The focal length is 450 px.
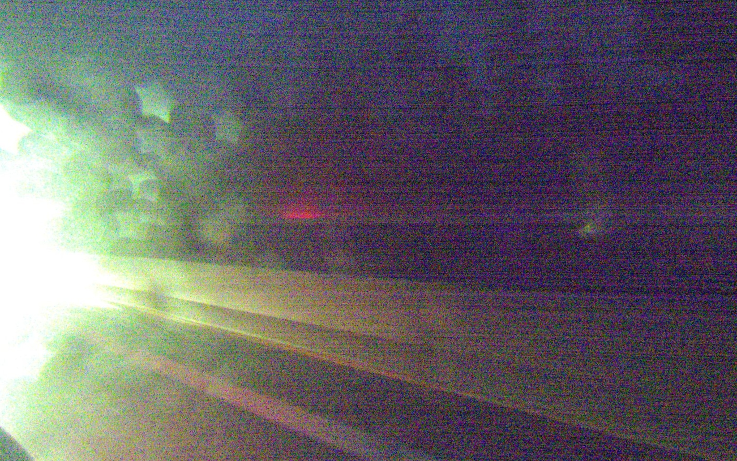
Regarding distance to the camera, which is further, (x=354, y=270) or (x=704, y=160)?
(x=704, y=160)

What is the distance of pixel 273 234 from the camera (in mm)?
8060

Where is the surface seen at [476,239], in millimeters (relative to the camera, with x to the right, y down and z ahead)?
(1307, 111, 5472)

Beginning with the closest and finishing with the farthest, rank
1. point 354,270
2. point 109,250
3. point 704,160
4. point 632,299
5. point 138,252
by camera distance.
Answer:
point 632,299 < point 354,270 < point 138,252 < point 109,250 < point 704,160

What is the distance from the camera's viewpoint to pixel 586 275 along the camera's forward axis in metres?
4.03

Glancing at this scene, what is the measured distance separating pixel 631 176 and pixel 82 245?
3103 cm

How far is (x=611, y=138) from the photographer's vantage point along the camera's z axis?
3405 centimetres

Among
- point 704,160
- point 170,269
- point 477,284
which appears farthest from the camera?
point 704,160

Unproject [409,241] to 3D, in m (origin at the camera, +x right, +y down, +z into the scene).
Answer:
(0.55, 0.14, 6.10)

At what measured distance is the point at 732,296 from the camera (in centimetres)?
310

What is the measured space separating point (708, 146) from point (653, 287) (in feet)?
113

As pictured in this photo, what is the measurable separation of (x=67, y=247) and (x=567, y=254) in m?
12.6

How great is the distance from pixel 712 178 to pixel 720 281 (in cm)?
3460

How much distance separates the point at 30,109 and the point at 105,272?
932 cm

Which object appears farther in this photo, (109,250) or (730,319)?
(109,250)

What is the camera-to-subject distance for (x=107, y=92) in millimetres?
1561

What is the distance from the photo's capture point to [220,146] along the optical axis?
8.49 ft

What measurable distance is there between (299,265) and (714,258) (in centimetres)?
448

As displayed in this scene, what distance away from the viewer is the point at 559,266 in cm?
440

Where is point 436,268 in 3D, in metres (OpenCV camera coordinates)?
(0.73, 0.39, 4.82)

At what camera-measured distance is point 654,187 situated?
2898cm

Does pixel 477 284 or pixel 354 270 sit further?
pixel 354 270

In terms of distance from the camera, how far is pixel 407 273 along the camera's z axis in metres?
4.86
